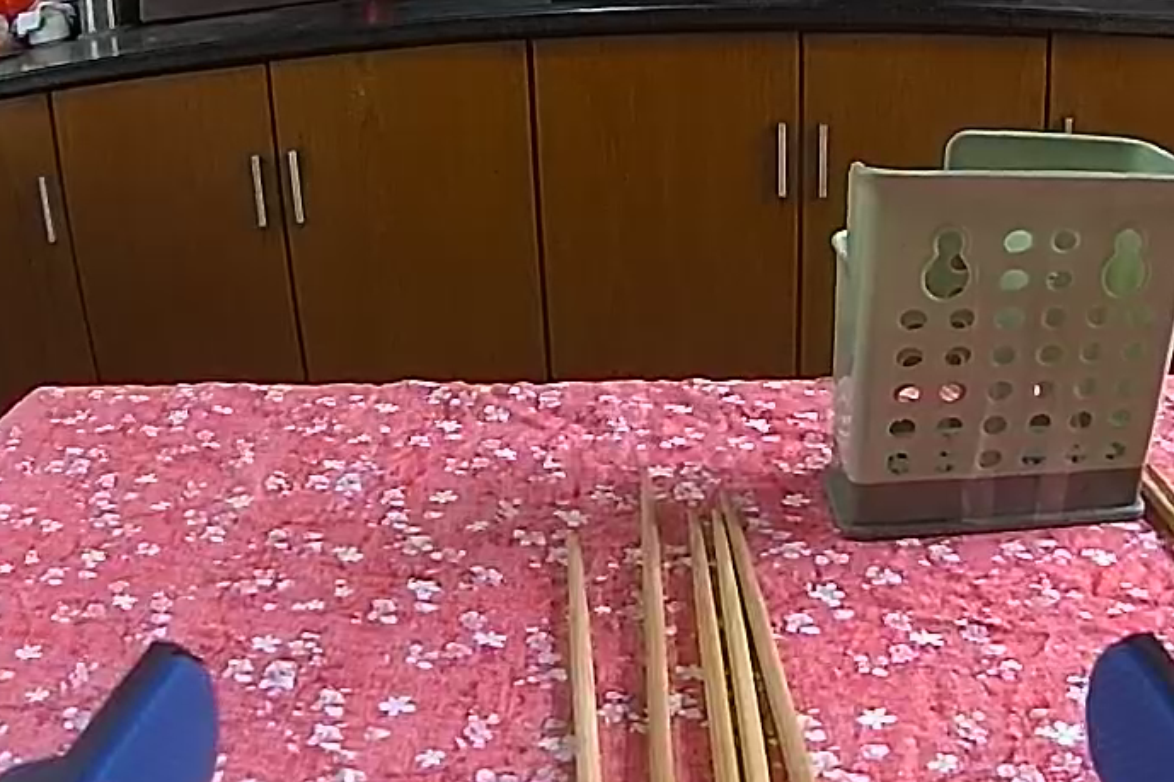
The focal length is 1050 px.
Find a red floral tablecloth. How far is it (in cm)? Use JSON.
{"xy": [324, 547], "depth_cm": 38.6}
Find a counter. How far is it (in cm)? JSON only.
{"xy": [665, 2], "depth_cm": 140.9}
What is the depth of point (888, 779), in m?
0.271
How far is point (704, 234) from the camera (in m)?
1.503
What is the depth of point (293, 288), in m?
1.498
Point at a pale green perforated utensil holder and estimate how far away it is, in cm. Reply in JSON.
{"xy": [1014, 326], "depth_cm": 35.6}
